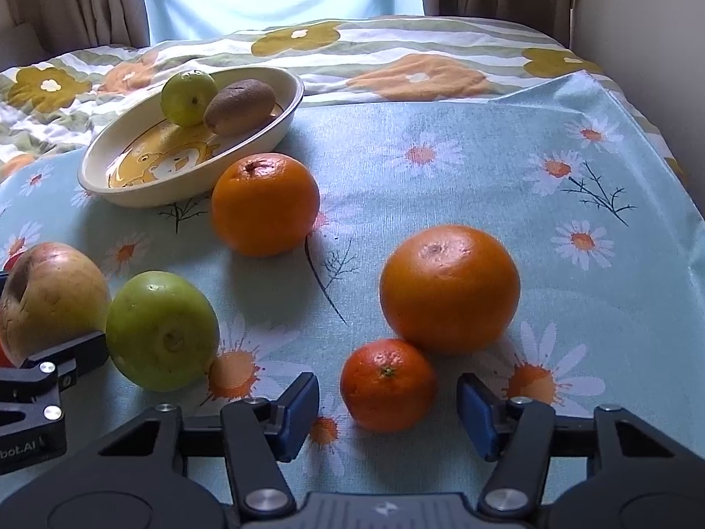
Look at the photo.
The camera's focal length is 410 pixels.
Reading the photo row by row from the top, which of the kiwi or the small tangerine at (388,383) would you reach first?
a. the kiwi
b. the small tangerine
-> a
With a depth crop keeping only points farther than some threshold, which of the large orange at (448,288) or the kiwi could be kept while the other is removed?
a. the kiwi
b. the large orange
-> a
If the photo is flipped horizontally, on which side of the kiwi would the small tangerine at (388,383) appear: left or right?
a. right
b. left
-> b
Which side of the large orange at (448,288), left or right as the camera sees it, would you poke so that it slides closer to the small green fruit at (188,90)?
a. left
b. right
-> b
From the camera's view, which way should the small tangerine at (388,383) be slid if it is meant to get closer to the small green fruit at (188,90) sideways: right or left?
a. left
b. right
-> a
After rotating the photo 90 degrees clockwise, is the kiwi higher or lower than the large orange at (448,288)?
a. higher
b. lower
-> a
